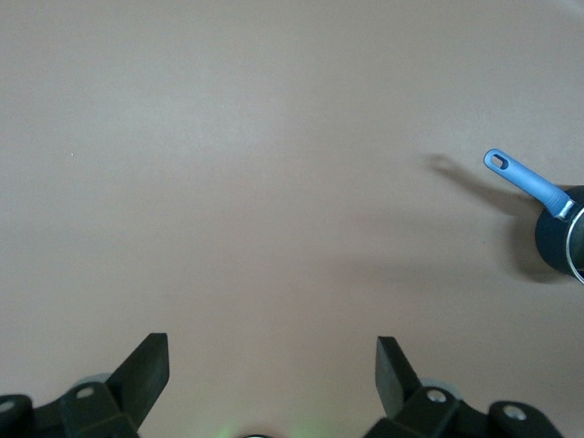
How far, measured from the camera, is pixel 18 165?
64.2 cm

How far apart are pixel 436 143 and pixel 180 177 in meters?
0.455

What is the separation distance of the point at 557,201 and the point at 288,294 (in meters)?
0.463

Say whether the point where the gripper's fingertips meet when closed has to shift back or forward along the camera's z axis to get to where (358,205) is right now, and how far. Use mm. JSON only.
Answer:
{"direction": "forward", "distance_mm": 467}

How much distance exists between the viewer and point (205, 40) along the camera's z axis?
595 millimetres

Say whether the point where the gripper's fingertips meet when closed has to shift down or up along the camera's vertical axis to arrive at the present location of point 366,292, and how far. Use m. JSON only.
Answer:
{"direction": "down", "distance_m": 0.067}

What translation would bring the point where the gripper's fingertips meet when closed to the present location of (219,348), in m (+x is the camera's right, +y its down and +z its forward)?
(-0.136, 0.181, 0.521)

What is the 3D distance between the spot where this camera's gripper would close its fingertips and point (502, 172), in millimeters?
494

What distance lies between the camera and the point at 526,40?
0.577m

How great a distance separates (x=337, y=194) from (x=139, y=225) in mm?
368

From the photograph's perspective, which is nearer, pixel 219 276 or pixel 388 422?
pixel 388 422

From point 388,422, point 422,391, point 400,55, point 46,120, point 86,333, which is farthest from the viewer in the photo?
point 86,333

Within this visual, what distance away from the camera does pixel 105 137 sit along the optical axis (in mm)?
628

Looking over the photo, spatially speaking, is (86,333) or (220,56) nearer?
(220,56)

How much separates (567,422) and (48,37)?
1184 millimetres

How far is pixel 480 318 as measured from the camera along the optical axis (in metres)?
0.657

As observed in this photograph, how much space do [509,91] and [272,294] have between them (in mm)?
543

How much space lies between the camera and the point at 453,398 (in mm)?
104

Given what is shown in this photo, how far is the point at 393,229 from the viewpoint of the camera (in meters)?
0.636

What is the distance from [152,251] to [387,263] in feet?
1.428

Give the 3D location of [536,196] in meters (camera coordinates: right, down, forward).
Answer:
(0.362, -0.039, 0.526)

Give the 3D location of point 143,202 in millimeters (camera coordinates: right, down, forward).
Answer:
(-276, -38, 645)

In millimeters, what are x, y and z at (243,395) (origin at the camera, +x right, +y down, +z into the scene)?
(-103, 343, 700)

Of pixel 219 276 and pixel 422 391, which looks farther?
pixel 219 276

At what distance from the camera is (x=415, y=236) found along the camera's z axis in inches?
25.07

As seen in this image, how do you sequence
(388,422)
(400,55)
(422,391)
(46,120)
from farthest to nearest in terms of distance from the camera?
(46,120)
(400,55)
(422,391)
(388,422)

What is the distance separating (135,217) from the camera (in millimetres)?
650
